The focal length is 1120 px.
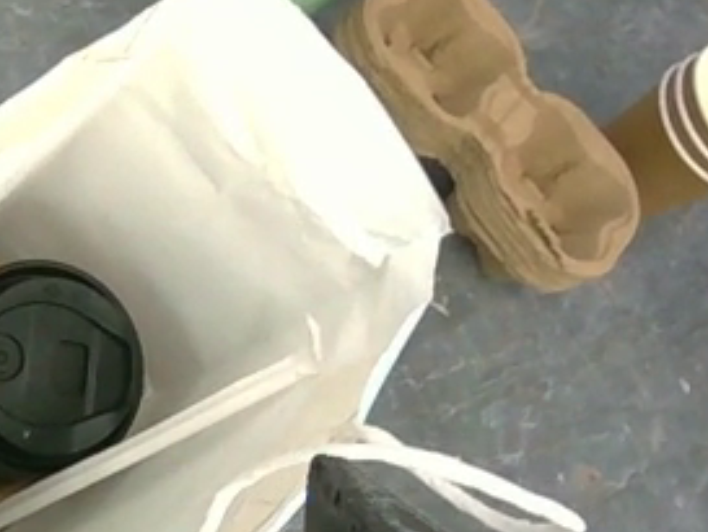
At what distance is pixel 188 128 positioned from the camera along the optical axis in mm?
402

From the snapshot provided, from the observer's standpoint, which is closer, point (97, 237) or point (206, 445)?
point (206, 445)

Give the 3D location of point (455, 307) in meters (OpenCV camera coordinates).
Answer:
(0.058, 0.027, 0.729)

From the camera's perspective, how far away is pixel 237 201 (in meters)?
0.409

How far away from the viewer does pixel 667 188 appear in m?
0.780

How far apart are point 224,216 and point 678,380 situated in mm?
494

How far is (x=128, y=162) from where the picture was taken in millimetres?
429

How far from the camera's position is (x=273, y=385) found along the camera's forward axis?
0.392m

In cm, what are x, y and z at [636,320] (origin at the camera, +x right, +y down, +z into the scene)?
(18.3, 3.9, 82.2)

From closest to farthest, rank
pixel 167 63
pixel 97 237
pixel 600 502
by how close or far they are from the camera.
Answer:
pixel 167 63 < pixel 97 237 < pixel 600 502

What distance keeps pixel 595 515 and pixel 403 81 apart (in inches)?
11.55

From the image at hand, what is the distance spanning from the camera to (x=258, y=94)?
37.7cm

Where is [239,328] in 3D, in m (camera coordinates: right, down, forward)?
(-0.046, 0.025, 0.446)

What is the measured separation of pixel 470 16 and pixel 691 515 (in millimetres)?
351

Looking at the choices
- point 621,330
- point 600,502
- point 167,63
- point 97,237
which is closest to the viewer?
point 167,63

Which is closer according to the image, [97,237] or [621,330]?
[97,237]

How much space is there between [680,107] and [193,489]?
493 mm

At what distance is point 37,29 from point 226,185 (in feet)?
0.891

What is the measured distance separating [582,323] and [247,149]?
0.445m

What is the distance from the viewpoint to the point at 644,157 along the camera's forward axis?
2.536ft

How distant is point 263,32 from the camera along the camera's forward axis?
0.359 m

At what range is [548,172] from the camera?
29.54 inches
